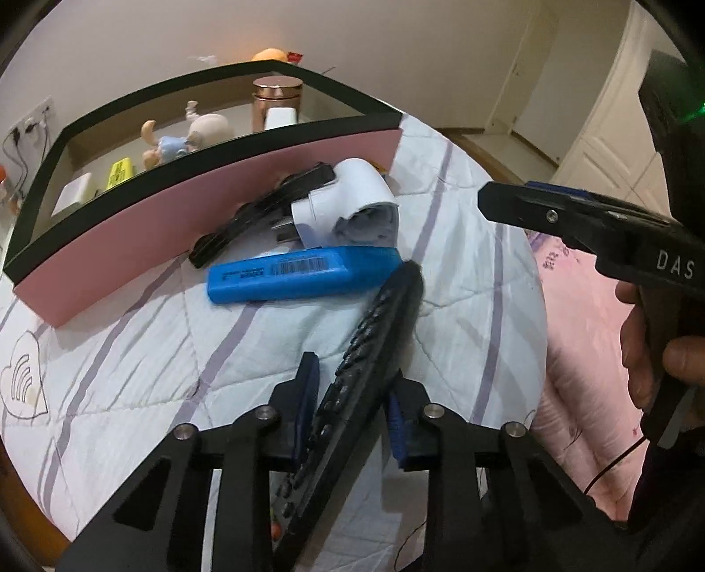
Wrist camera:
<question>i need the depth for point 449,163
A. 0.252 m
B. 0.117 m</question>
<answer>A. 0.252 m</answer>
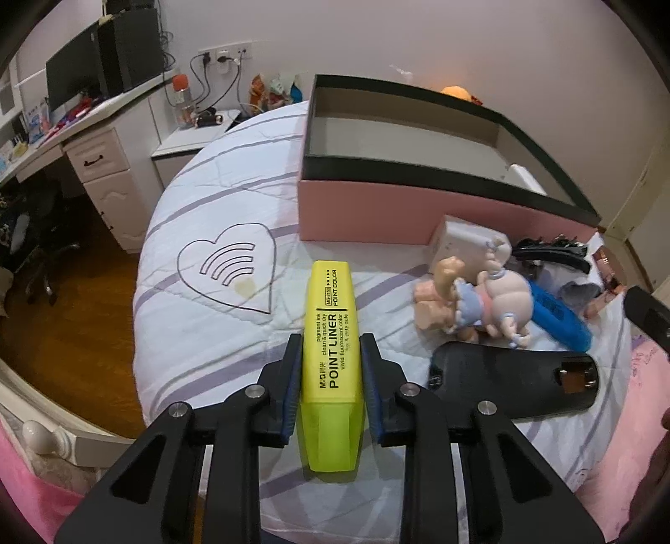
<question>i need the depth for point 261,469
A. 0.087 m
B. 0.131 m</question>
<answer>A. 0.087 m</answer>
